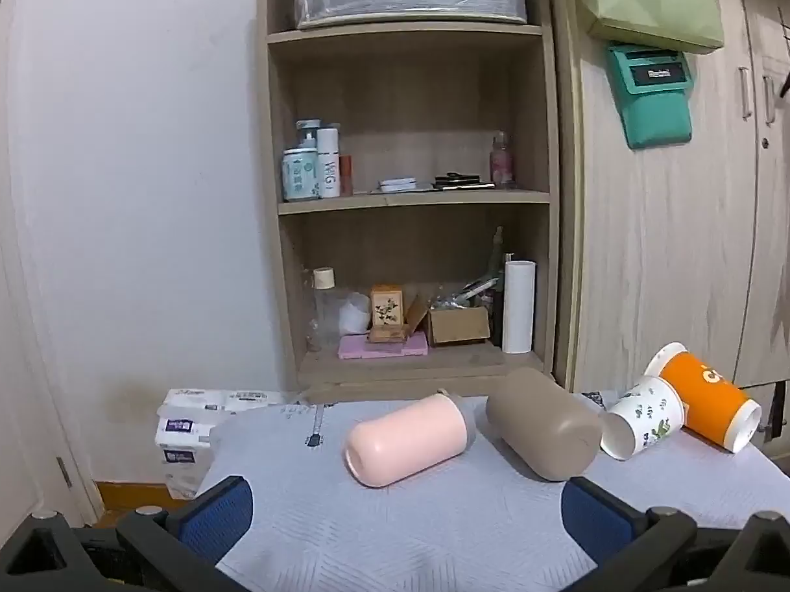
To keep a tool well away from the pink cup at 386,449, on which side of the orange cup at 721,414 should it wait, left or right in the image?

right

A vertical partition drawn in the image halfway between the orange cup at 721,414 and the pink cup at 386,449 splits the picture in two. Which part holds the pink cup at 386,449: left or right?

left

